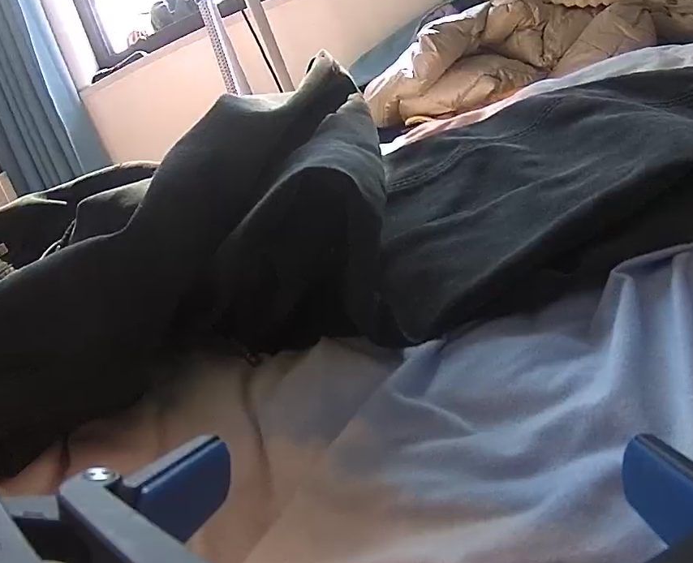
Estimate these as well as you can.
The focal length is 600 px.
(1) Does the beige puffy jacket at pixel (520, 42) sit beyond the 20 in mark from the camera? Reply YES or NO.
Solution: YES
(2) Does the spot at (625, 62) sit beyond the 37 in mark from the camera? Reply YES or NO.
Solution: NO
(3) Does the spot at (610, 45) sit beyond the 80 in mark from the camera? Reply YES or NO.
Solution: NO
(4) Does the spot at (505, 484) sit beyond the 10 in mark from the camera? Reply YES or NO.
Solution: NO
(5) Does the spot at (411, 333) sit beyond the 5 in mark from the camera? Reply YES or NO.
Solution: YES
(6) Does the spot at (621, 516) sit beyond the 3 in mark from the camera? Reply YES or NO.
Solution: YES
